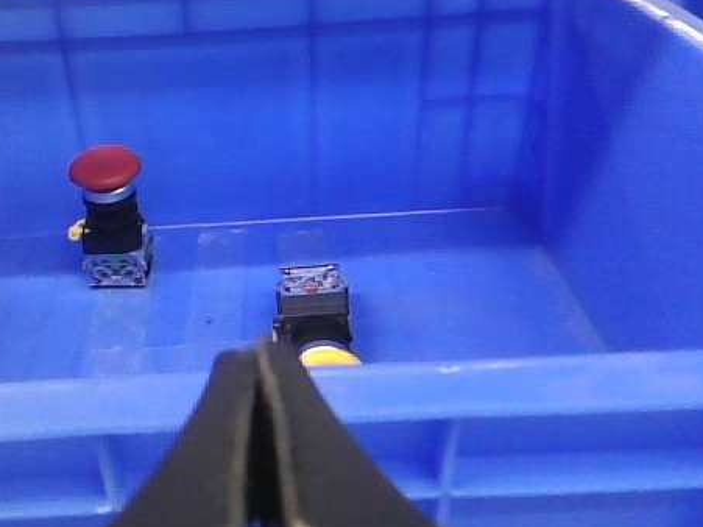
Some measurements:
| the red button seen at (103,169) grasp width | 1.4 inches |
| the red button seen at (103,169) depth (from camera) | 15.3 inches |
